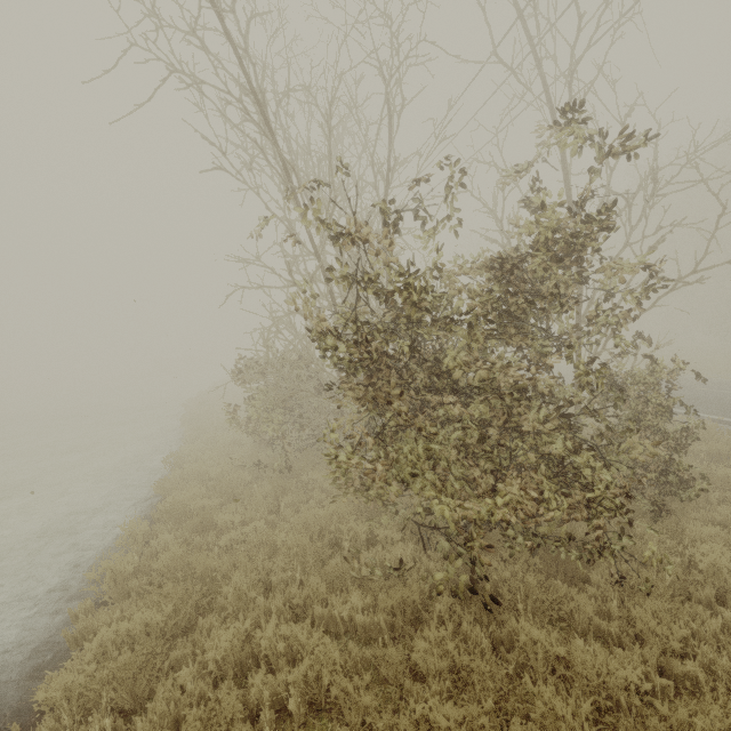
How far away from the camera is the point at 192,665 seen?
4504mm

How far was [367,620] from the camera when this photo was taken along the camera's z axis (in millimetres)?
4727

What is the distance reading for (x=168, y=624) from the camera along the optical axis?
4.80m

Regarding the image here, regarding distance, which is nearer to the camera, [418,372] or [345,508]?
[418,372]

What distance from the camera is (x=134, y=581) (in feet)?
18.8

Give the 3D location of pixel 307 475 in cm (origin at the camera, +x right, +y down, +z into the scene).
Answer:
(-150, 286, 948)

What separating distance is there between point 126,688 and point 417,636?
128 inches

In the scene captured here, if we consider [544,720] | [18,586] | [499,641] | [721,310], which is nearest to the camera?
[544,720]

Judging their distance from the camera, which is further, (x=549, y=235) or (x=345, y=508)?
(x=345, y=508)

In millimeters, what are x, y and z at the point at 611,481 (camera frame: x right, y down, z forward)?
(2754, 1297, 4090)

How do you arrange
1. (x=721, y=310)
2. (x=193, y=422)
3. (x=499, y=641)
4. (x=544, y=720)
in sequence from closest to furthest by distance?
(x=544, y=720)
(x=499, y=641)
(x=193, y=422)
(x=721, y=310)

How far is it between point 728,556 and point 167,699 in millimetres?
7177

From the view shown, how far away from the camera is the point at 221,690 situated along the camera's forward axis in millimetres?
3627

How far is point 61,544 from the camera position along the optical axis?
812cm

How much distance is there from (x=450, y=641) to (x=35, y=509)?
12362 millimetres

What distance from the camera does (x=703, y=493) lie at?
696 centimetres

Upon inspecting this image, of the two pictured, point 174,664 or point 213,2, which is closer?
point 174,664

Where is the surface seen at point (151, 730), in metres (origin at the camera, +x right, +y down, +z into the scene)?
(-1.91, 3.26, 3.26)

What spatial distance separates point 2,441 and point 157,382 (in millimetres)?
29419

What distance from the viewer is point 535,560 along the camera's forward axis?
5.15 metres

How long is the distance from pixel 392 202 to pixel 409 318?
47.3 inches

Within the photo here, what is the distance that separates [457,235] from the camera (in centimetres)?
438
